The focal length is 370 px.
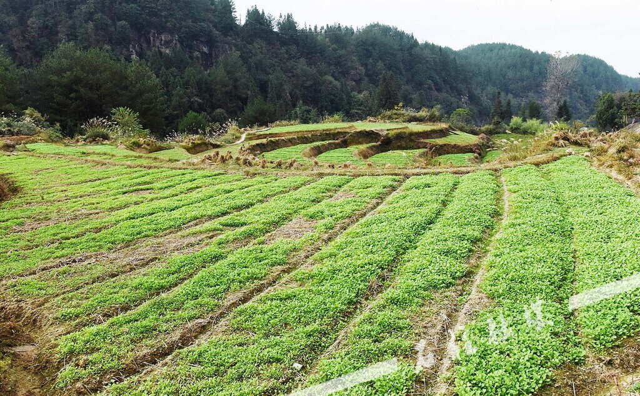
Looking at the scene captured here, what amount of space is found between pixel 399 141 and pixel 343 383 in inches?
917

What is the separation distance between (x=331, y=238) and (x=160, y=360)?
3.77 m

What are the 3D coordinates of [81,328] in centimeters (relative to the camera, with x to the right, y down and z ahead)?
(-334, 182, 511)

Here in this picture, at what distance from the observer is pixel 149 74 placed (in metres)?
53.0

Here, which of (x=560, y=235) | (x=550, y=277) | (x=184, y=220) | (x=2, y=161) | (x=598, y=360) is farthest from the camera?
(x=2, y=161)

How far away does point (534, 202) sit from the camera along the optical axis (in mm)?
7688

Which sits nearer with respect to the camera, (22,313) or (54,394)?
(54,394)

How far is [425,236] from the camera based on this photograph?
673 cm

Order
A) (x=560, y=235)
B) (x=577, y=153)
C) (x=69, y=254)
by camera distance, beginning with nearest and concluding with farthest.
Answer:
(x=560, y=235) < (x=69, y=254) < (x=577, y=153)

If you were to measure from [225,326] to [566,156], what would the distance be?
1149cm

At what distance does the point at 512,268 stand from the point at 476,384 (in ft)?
7.28

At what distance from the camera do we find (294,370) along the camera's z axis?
162 inches

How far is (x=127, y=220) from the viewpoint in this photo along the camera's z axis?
8.92 m

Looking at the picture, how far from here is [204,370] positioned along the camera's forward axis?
419 centimetres

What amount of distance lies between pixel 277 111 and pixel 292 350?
71459 mm

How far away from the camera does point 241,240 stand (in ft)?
24.7

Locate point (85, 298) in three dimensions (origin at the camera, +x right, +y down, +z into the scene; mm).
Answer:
(-3692, 1582, 5762)

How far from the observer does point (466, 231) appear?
6668 mm

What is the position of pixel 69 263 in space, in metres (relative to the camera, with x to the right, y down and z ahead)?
(-4.72, 1.24, 6.88)

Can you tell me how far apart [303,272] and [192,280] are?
5.99 feet

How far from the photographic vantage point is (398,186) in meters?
10.5

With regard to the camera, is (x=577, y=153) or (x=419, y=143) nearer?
(x=577, y=153)

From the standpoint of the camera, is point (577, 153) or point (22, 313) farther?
point (577, 153)
